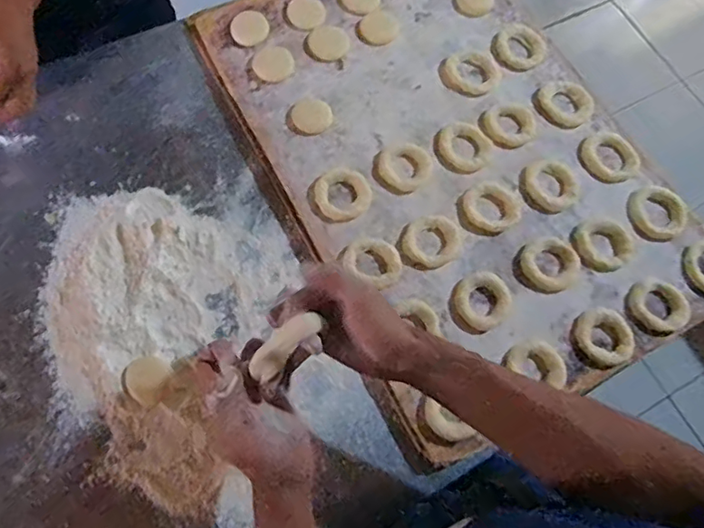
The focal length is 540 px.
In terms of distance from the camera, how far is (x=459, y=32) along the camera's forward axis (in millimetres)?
707

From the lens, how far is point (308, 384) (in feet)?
1.829

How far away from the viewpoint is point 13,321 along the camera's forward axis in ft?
1.722

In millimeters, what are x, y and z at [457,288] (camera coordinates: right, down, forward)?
(109, 25, 593)

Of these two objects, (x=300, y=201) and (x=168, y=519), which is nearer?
(x=168, y=519)

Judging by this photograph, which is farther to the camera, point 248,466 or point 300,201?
point 300,201

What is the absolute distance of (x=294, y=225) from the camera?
61.0cm

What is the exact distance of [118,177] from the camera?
1.947 feet

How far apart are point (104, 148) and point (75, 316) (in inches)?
8.05

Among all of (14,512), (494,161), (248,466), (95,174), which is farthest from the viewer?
(494,161)

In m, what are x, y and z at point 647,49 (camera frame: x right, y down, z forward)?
(1.060, -0.781, 2.063)

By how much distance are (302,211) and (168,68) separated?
0.254 meters

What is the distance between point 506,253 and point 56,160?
0.516 m

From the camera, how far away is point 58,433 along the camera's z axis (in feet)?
1.647

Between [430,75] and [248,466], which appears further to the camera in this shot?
[430,75]

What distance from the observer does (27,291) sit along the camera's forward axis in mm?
536

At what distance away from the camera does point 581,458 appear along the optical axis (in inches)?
17.09

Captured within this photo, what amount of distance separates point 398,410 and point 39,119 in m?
0.515

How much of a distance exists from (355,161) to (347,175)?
0.027 metres

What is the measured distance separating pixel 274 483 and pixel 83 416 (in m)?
0.223

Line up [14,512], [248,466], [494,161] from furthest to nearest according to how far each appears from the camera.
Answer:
[494,161], [14,512], [248,466]

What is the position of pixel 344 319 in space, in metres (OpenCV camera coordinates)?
(-0.007, 0.041, 0.414)

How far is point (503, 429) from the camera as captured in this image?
1.451ft
